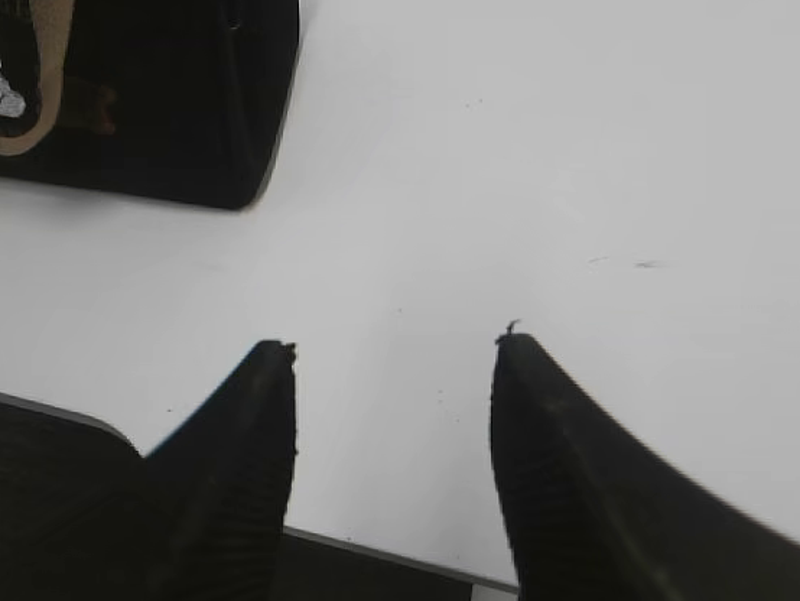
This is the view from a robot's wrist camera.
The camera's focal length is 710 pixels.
> How close are the fingertips to the black bag at (158, 57), distance-wise, in millimeters? Number only.
262
